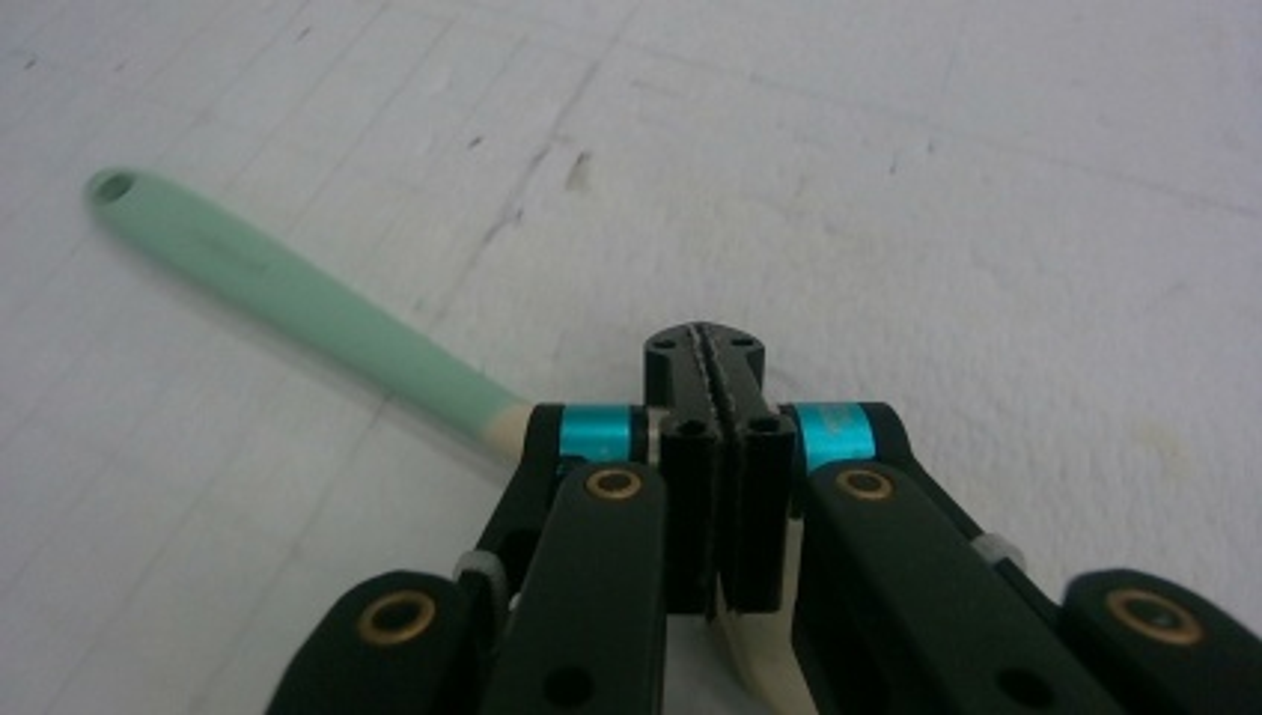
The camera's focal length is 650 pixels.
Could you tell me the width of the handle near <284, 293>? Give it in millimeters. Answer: around 14 millimeters
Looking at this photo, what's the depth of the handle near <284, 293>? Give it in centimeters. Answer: around 12.6 centimeters
